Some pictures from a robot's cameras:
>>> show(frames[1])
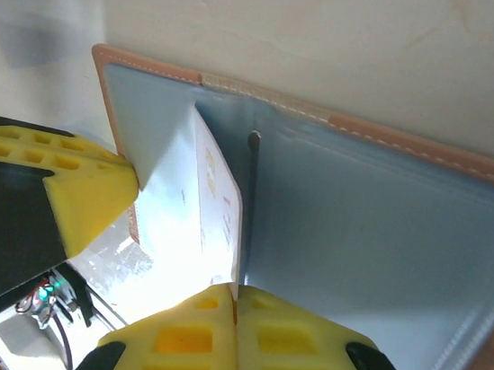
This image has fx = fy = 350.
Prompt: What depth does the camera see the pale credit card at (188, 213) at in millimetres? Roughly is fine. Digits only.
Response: 144

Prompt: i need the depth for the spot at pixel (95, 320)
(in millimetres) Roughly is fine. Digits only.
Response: 339

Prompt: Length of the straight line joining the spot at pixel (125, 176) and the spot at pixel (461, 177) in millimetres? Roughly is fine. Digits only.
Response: 121

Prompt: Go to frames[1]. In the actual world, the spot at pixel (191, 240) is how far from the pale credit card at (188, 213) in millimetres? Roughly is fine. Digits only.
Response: 15

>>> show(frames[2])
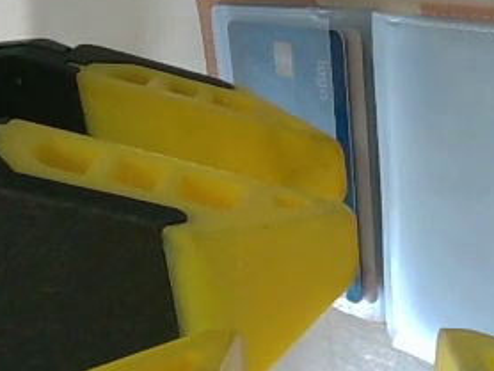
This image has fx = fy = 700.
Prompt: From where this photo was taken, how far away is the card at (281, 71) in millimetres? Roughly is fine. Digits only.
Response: 216

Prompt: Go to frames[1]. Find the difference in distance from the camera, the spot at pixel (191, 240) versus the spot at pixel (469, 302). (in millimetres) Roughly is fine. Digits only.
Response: 68

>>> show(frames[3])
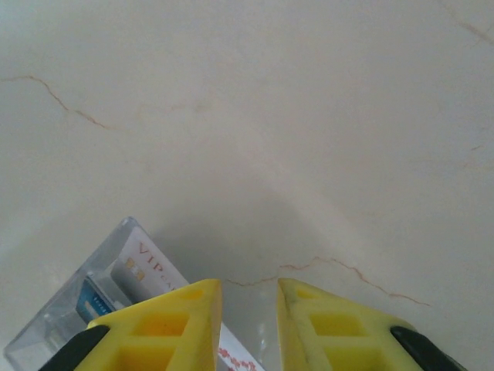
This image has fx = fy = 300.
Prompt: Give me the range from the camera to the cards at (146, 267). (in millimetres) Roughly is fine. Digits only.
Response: 137

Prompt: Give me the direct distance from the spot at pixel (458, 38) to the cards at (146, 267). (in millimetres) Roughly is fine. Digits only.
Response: 231

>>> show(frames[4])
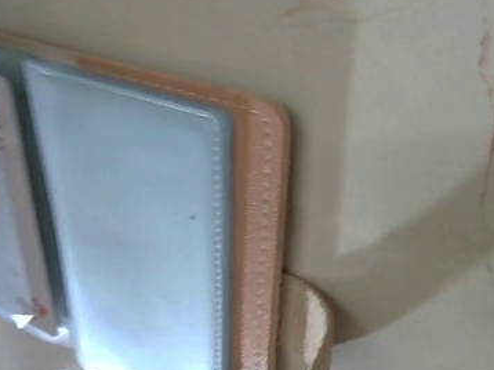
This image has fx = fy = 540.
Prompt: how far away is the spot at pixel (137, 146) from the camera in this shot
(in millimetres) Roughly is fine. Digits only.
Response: 124

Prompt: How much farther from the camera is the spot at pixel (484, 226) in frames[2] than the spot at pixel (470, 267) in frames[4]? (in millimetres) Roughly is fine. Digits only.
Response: 71

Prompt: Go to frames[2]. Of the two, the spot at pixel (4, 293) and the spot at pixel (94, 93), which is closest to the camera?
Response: spot at pixel (4, 293)

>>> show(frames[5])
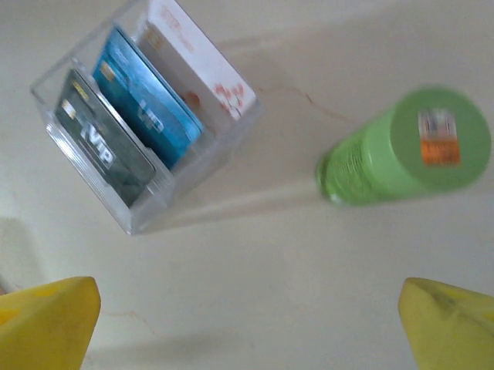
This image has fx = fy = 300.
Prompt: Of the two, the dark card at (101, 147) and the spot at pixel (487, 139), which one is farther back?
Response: dark card at (101, 147)

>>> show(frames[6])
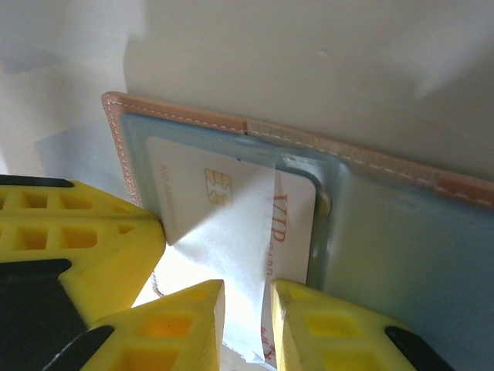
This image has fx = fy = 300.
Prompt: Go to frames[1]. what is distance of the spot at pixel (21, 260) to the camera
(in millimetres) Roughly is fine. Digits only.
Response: 128

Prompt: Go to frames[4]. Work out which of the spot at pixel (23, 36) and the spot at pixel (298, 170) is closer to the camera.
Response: spot at pixel (298, 170)

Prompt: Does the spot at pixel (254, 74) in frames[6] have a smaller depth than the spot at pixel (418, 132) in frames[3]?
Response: yes

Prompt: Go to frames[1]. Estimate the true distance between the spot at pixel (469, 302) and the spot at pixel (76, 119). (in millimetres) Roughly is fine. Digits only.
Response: 184

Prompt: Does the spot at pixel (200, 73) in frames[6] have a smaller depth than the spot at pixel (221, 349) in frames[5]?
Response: yes

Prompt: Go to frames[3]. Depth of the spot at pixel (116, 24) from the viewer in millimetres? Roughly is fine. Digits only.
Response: 213

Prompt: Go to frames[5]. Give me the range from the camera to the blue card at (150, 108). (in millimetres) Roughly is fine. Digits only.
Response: 186

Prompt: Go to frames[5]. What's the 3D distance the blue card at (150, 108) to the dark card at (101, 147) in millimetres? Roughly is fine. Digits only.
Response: 43

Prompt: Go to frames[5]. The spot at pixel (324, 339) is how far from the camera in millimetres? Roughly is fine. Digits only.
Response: 218

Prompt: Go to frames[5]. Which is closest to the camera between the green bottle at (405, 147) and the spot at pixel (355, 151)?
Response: green bottle at (405, 147)

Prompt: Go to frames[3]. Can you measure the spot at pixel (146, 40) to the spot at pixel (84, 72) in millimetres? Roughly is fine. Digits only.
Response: 49

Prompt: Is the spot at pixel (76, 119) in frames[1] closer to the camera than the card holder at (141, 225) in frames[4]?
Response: no

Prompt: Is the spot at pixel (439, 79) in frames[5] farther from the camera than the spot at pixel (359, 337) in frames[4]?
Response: yes

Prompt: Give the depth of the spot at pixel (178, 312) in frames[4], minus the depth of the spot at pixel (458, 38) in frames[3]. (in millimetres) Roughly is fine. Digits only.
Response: -57

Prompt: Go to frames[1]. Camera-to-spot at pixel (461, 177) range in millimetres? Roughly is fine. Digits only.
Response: 74

